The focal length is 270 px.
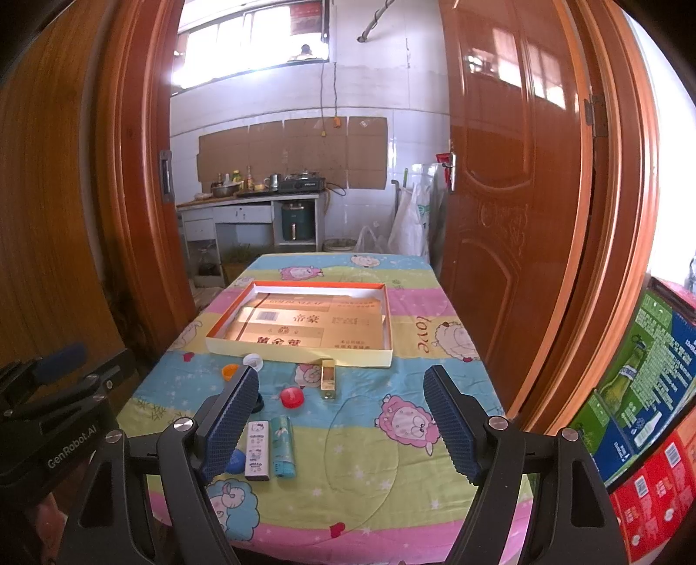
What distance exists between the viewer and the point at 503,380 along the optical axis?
69.7 cm

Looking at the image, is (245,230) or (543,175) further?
(245,230)

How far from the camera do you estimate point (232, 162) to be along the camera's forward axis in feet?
6.99

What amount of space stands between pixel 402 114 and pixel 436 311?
6.978ft

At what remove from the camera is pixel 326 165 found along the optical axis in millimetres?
2125

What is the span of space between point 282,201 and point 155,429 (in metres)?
1.88

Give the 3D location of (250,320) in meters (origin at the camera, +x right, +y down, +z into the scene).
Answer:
(-0.176, 0.044, 0.487)

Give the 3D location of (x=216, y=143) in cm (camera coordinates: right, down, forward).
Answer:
(-120.5, -146.8, 204.7)

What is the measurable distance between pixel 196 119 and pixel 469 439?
2994 mm

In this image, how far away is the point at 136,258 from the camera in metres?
0.34

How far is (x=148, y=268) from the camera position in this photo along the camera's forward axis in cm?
37.4

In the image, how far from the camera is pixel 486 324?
83.5cm

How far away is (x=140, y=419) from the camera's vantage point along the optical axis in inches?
10.34

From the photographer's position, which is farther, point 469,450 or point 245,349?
point 245,349

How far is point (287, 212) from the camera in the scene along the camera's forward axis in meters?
1.93

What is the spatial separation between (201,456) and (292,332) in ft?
1.32

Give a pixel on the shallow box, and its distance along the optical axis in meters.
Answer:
(300, 349), 0.382 meters

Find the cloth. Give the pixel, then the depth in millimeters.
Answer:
(409,456), 249 millimeters

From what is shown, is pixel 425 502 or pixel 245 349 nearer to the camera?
pixel 425 502

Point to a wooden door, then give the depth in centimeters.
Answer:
(513, 217), 63.3 centimeters
